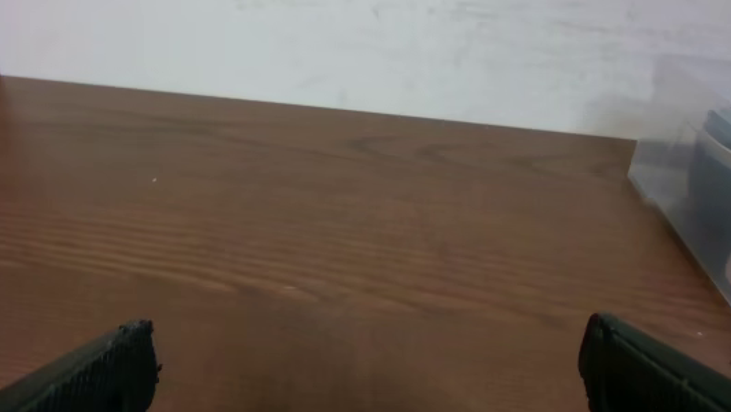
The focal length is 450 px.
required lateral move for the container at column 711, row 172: right
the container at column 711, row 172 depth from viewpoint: 39.1 centimetres
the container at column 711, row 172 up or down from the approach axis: down
